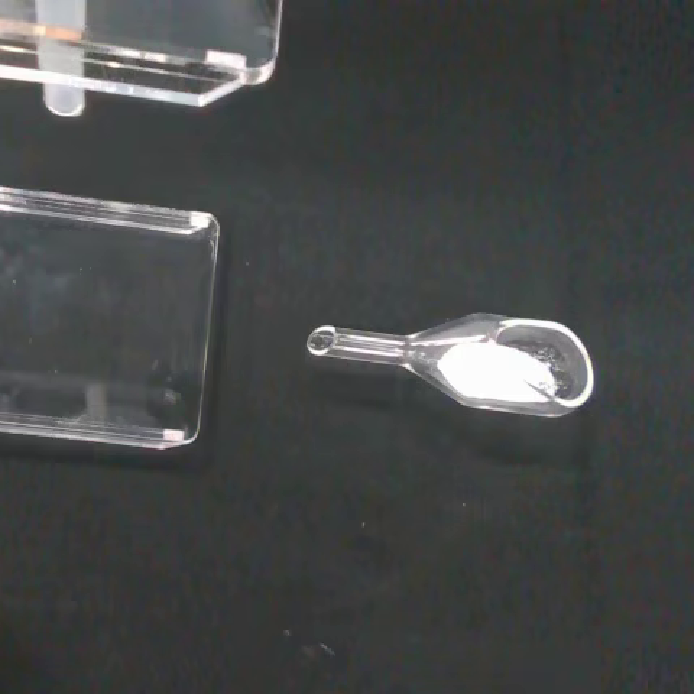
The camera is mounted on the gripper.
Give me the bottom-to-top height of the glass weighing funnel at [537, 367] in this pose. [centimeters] 1.5
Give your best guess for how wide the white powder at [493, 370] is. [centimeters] 2.1
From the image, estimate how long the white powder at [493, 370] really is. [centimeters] 4.2
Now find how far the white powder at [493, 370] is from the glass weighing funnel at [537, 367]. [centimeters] 1.7
